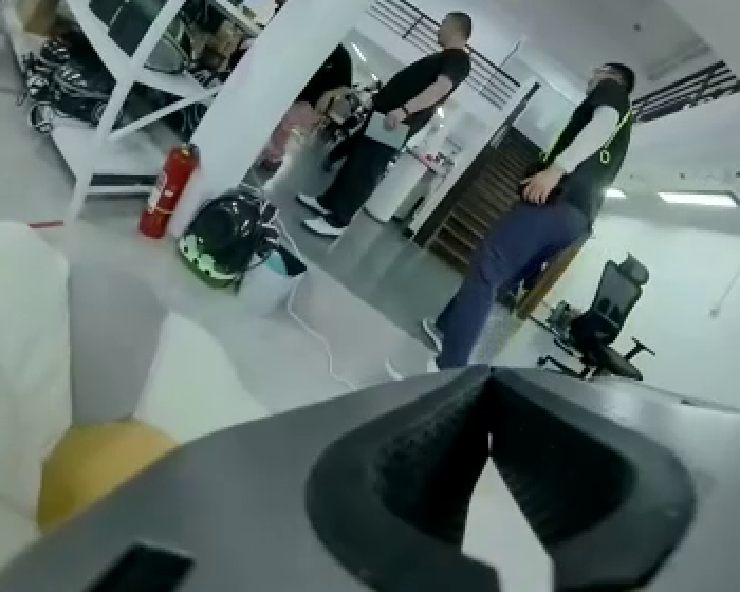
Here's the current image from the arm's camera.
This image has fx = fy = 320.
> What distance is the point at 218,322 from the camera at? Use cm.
143.5
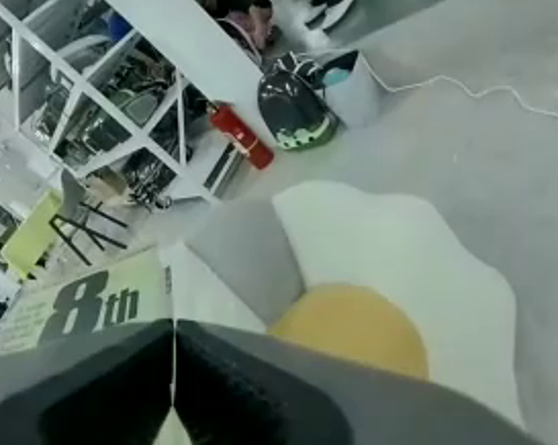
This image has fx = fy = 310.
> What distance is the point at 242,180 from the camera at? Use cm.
183.9
